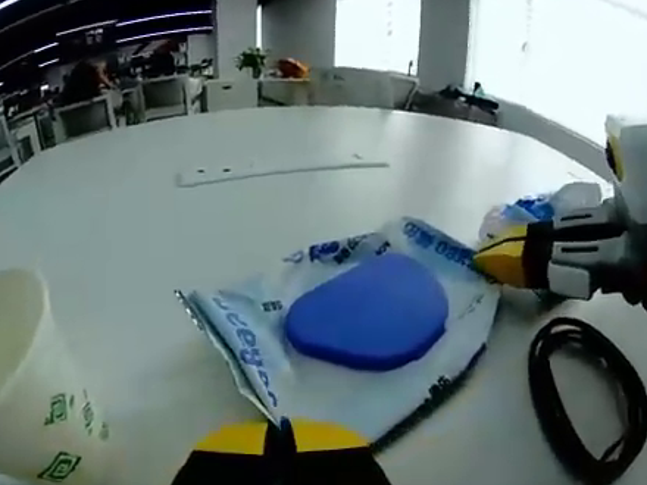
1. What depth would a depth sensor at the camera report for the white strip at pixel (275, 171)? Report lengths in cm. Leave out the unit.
39.7
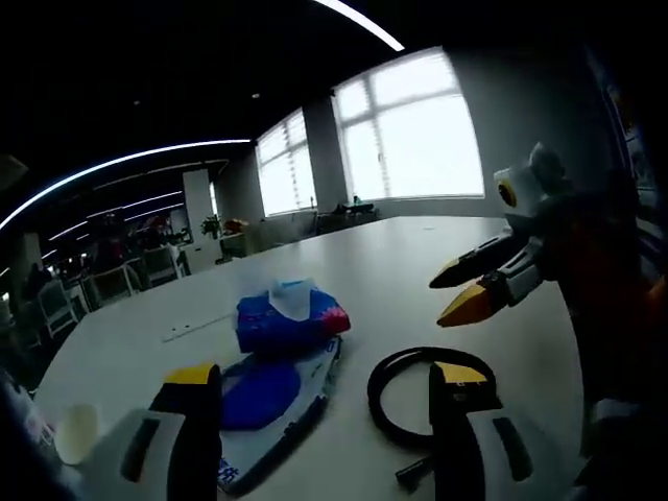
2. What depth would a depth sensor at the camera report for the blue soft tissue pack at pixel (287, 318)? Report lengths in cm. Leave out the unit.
24.7
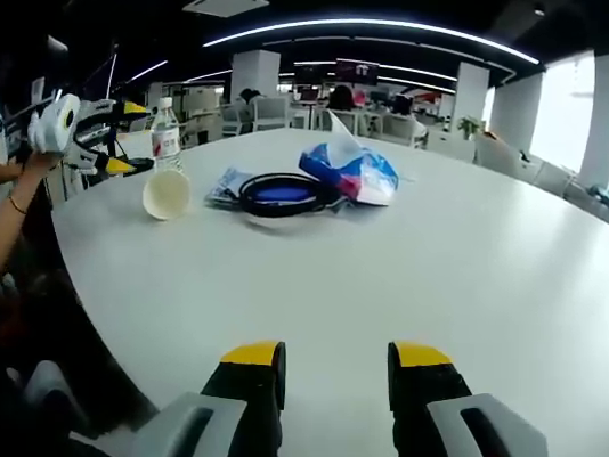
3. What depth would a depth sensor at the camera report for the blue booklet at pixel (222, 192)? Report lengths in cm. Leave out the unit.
35.9
